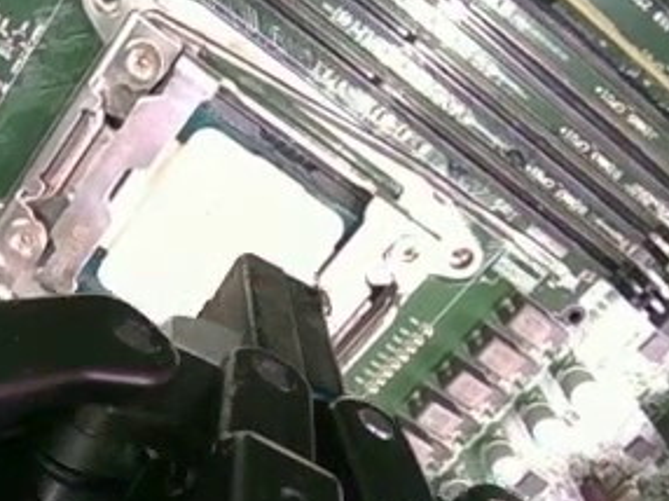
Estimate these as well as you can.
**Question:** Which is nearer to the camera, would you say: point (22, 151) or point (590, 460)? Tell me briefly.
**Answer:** Of point (22, 151) and point (590, 460), the camera is closer to point (22, 151).

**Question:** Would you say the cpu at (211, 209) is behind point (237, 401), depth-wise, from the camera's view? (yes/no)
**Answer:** yes

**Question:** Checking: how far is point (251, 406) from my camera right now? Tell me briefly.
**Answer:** Looking through the camera, point (251, 406) is about 11.1 cm away.

